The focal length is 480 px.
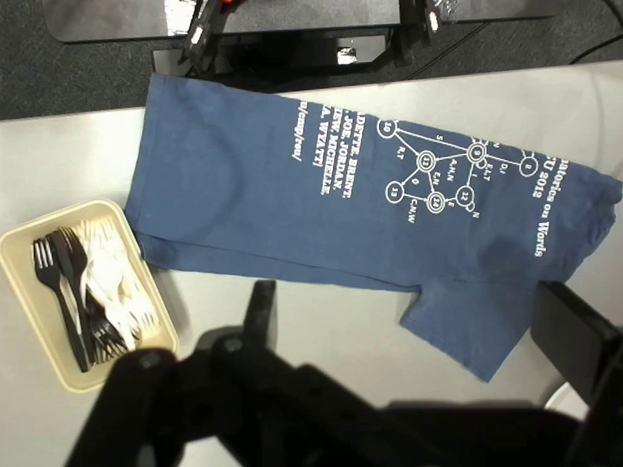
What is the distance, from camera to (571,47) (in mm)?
1431

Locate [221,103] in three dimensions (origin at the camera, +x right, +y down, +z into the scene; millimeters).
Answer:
(-112, -162, 593)

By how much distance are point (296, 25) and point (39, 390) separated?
1.872 ft

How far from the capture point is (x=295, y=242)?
63.6cm

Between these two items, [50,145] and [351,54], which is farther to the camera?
[351,54]

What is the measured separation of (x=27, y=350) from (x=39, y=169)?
23.7 centimetres

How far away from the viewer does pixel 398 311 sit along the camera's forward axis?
26.62 inches

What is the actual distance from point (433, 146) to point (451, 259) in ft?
0.519

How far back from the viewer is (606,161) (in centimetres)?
67.6

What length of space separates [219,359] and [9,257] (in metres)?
0.561

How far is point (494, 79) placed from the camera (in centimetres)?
63.4

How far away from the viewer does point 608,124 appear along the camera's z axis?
66.6 cm

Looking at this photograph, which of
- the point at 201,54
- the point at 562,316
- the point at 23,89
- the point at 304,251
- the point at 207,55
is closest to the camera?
the point at 562,316

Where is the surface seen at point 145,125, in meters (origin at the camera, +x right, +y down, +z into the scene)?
(-0.201, -0.131, 0.578)

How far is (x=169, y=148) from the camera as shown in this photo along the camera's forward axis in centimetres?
59.2

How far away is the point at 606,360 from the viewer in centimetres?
11.1

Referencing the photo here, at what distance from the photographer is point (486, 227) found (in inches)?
26.20

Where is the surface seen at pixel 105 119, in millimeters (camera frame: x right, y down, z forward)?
(-253, -141, 586)

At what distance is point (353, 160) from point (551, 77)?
0.960 feet

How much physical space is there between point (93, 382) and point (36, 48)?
0.990 metres

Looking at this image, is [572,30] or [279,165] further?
[572,30]

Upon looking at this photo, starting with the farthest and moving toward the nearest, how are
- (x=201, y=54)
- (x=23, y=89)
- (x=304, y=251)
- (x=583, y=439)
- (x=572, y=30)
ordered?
(x=572, y=30) > (x=23, y=89) > (x=304, y=251) > (x=201, y=54) > (x=583, y=439)

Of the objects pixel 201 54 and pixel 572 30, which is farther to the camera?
pixel 572 30
